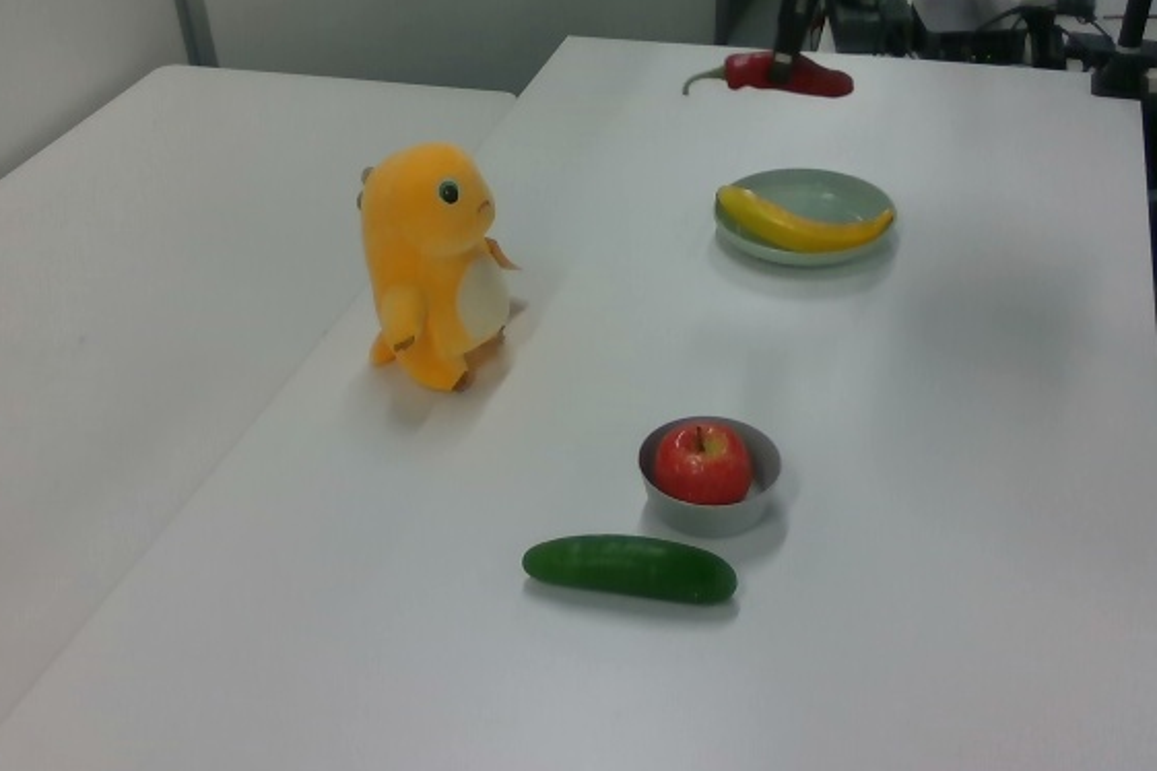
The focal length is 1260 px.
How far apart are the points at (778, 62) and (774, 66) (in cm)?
1.2
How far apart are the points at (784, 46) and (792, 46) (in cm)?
0.8
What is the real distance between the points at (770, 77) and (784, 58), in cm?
2.7
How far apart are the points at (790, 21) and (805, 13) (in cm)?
1.7
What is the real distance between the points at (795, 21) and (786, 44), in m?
0.038
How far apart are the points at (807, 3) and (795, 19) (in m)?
0.030
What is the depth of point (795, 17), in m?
1.247
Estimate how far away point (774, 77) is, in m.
1.329
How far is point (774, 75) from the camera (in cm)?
132.7
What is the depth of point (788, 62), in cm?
131.4
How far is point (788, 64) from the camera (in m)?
1.315
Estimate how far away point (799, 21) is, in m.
1.249
